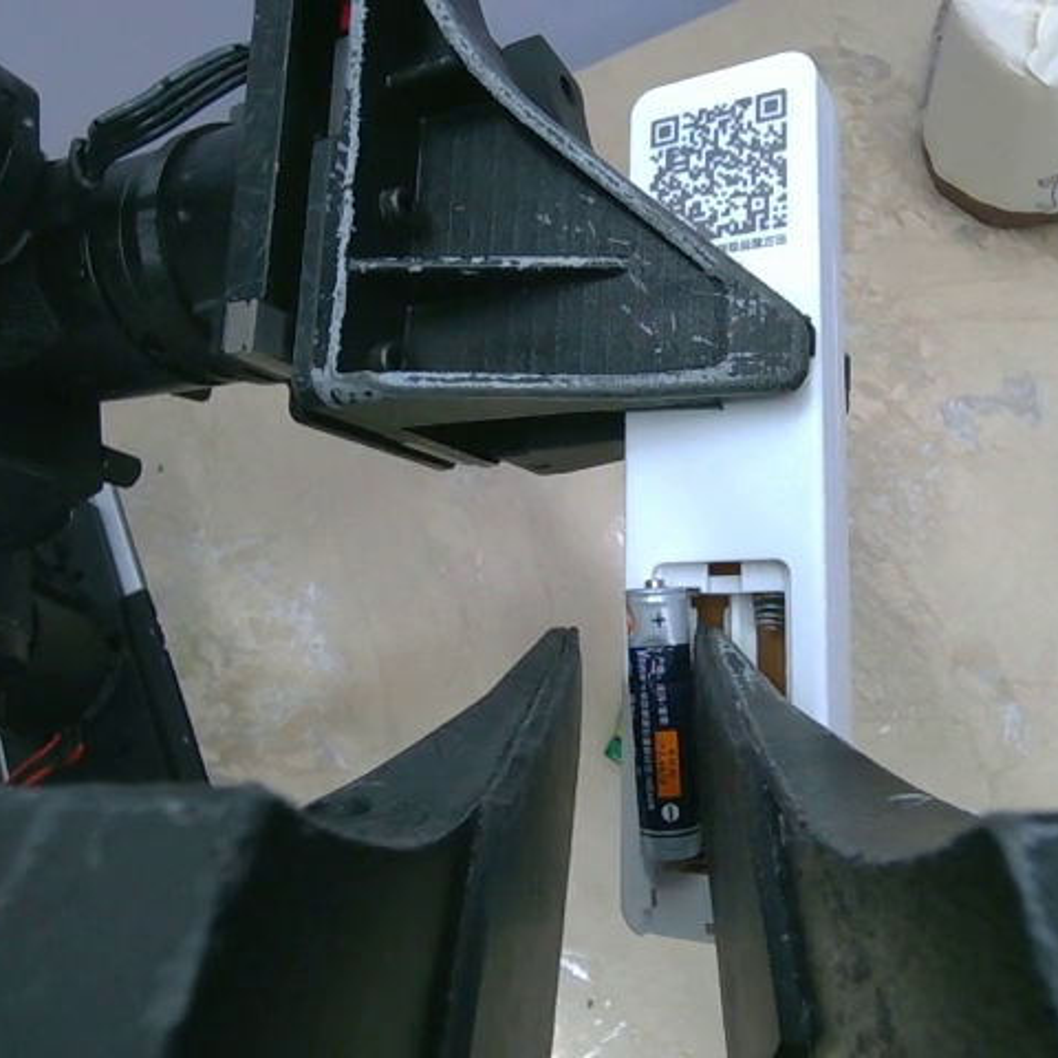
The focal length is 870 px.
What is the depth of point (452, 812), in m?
0.07
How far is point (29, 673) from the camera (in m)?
0.38
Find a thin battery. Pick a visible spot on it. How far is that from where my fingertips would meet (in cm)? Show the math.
Where the fingertips would meet: at (635, 646), depth ≈ 14.9 cm
Thin battery: at (657, 611), depth ≈ 13.8 cm
Ahead = object depth - fingertip depth = 13.8 - 14.9 = -1.1 cm
Right of the fingertips ≈ 0.4 cm
Down from the fingertips ≈ -0.7 cm
Distance = sqrt(ahead^2 + right^2 + down^2) = sqrt((-1.1)^2 + 0.4^2 + (-0.7)^2) = 1.4 cm
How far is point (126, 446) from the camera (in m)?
0.49
